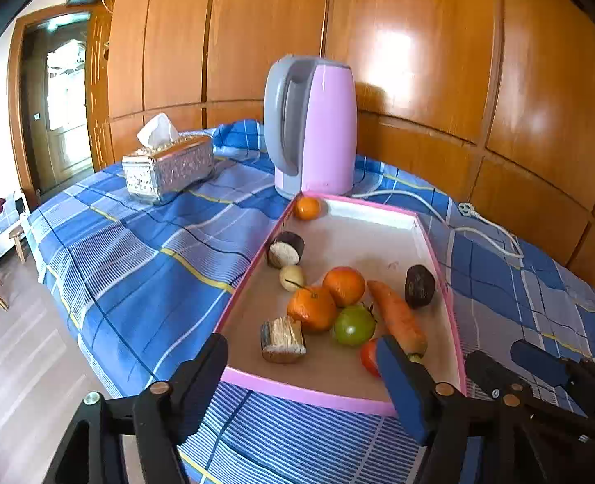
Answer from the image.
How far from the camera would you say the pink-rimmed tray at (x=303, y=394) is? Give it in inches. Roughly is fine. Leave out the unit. 5
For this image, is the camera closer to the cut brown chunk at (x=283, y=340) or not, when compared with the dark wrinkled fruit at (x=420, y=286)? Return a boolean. true
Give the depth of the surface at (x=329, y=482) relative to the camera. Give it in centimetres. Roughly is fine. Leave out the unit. 10
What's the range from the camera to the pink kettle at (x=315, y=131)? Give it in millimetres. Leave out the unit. 347
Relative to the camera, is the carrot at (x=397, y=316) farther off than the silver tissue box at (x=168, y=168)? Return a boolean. false
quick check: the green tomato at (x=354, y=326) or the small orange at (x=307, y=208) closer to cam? green tomato
